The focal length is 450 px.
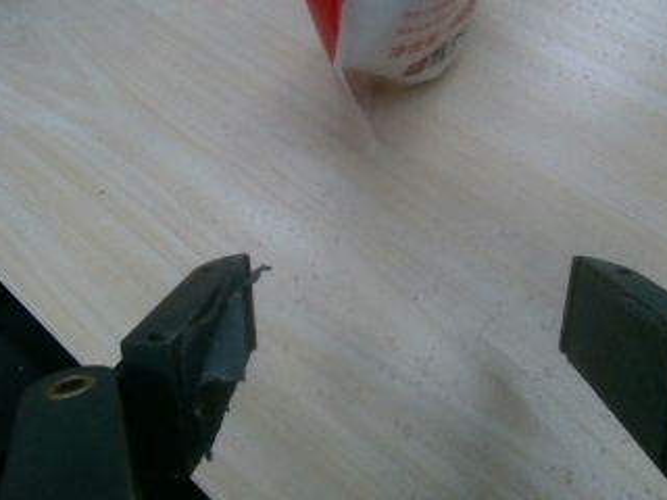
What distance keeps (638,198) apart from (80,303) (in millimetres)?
182

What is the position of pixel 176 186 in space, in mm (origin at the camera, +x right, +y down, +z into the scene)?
(-52, -21, 155)

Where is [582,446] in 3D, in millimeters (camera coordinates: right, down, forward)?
(65, 51, 113)

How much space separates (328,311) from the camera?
0.435 feet

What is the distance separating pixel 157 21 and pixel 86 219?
0.096m

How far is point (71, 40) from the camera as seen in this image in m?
0.190

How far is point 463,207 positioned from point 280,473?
0.096m

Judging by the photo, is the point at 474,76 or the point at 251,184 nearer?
the point at 251,184

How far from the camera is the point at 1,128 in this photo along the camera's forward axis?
0.557 ft

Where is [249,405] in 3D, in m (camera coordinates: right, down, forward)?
(-0.022, 0.041, 0.121)

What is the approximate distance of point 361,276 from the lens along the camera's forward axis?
0.450ft

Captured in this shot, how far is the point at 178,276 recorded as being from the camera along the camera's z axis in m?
0.140

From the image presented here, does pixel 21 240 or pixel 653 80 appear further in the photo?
pixel 653 80

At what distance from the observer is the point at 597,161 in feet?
0.508

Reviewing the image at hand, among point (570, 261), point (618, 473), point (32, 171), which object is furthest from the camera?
point (32, 171)

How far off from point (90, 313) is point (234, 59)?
11.0cm

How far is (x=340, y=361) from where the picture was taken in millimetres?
126

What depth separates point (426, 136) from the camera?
0.530ft

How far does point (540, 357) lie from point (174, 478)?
99 mm

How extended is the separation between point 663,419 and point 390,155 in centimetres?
11.4

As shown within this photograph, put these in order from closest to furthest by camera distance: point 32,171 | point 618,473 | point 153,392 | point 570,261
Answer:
point 153,392
point 618,473
point 570,261
point 32,171

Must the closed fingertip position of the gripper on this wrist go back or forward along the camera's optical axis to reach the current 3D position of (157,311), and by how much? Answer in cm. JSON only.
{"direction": "back", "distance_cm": 3.8}

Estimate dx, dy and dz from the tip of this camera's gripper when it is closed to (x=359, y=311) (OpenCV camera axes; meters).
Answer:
(-0.009, 0.011, 0.021)

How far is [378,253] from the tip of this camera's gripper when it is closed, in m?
0.030

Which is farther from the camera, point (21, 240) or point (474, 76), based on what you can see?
point (474, 76)

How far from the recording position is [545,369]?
0.400 feet

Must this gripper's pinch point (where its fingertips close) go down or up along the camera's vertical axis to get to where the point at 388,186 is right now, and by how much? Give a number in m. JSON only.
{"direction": "up", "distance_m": 0.028}
